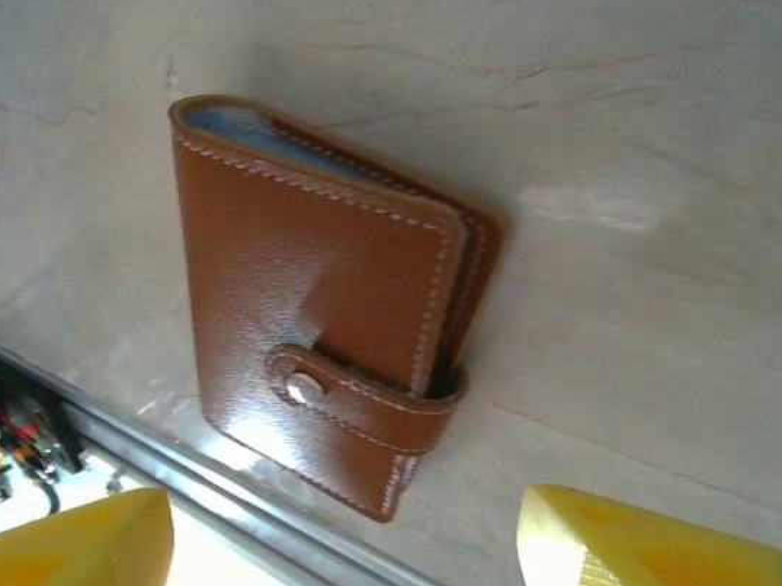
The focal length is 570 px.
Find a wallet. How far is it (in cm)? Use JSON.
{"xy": [339, 269], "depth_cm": 11.5}
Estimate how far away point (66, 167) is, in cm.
19.2
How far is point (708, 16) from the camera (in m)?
0.078
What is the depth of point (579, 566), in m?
0.071
